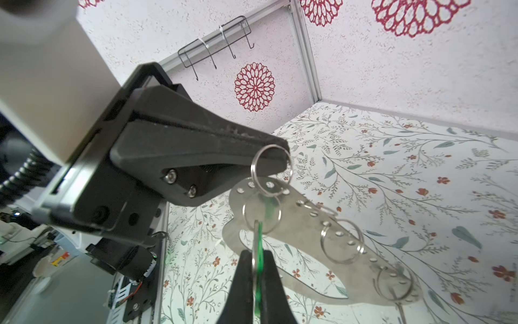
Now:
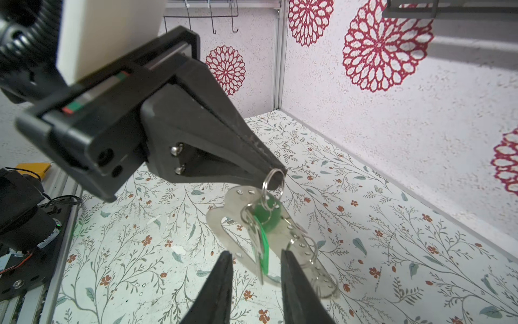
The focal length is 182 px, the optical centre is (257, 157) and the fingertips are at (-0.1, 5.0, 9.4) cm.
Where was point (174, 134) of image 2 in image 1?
[150, 165]
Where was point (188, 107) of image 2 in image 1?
[151, 134]
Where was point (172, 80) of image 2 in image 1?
[134, 117]
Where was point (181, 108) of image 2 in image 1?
[144, 138]
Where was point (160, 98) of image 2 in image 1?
[122, 140]
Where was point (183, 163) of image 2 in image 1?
[189, 185]
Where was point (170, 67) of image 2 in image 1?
[129, 106]
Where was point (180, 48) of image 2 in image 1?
[144, 84]
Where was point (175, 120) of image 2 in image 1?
[141, 152]
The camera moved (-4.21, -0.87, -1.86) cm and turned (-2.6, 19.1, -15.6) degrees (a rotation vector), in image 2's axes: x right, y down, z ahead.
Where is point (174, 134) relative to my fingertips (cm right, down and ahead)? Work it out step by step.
Match in image 1: (150, 165)
Lens distortion: small
With the camera's turn undone = (150, 165) rotated by (2.6, -19.1, 15.6) degrees = (48, 109)
Shift in x = 48 - 174 = -126 px
Pixels from centre = 48 - 257 = -209 px
Depth = (focal length · move right - pixels from centre · move ahead) / shift = (182 · (-4.21) - (-209) · (-1.86)) / (-126) = (-766.22 - 388.74) / (-126) = -1154.96 / (-126) = 9.2 cm
Right of the camera = (x - centre x) · depth / focal length = (174 - 257) · 9.2 / 182 = -4.2 cm
Down from the camera = (y - centre y) · depth / focal length = (134 - 157) · 9.2 / 182 = -1.2 cm
From the fingertips = (right, down, depth) - fingertips = (-4.2, -1.2, 9.2) - (-0.1, 5.0, 9.4) = (-4.1, -6.2, -0.2) cm
Is that point where the fingertips would close? no
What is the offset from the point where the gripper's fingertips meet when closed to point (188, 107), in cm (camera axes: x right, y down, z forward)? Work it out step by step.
Match in image 1: (151, 134)
Lens distortion: small
With the camera's turn undone = (151, 134) rotated by (2.6, -19.1, 15.6) degrees = (61, 70)
Shift in x = 61 - 188 = -127 px
Pixels from centre = 61 - 257 = -196 px
Depth = (focal length · move right - pixels from centre · move ahead) / shift = (182 · (-4.21) - (-196) · (-1.86)) / (-127) = (-766.22 - 364.56) / (-127) = -1130.78 / (-127) = 8.9 cm
Right of the camera = (x - centre x) · depth / focal length = (188 - 257) · 8.9 / 182 = -3.4 cm
Down from the camera = (y - centre y) · depth / focal length = (107 - 157) · 8.9 / 182 = -2.4 cm
From the fingertips = (right, down, depth) - fingertips = (-3.4, -2.4, 8.9) - (-0.1, 5.0, 9.4) = (-3.3, -7.4, -0.5) cm
Is that point where the fingertips would close? no
